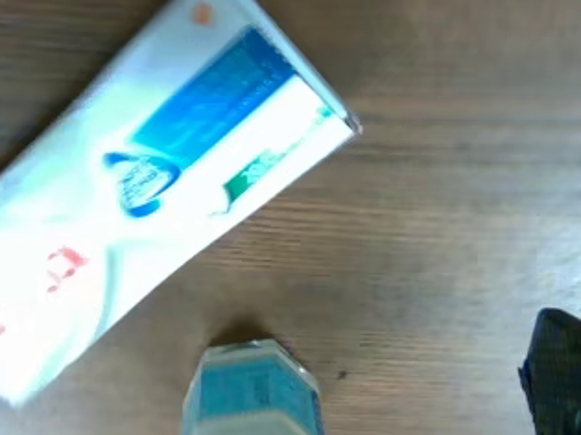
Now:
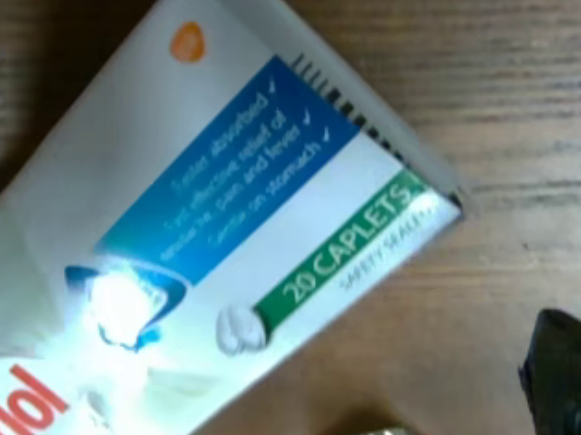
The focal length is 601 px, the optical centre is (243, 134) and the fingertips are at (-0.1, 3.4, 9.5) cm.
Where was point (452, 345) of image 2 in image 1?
[311, 271]
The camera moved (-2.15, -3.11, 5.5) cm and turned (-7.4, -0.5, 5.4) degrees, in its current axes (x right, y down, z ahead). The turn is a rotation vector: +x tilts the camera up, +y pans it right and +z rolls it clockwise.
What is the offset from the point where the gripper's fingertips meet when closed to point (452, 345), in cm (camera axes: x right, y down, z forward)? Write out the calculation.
Match in image 1: (311, 271)
Lens distortion: small
Corrected for the turn = (311, 271) rotated by (7.4, 0.5, -5.4) degrees = (324, 184)
Shift in y = 184 - 345 = -161 px
Pixels from centre = 184 - 134 = 50 px
Depth = (focal length × move down - pixels from centre × move ahead) / shift = (601 × (-3.11) - 50 × 5.5) / (-161) = (-1869.11 - 275) / (-161) = -2144.11 / (-161) = 13.3 cm
Right of the camera = (x - centre x) × depth / focal length = (452 - 243) × 13.3 / 601 = 4.6 cm
Down from the camera = (y - centre y) × depth / focal length = (345 - 134) × 13.3 / 601 = 4.7 cm
From the fingertips = (right, down, depth) - fingertips = (4.6, 4.7, 13.3) - (-0.1, 3.4, 9.5) = (4.7, 1.3, 3.8) cm
Is that point where the fingertips would close? no
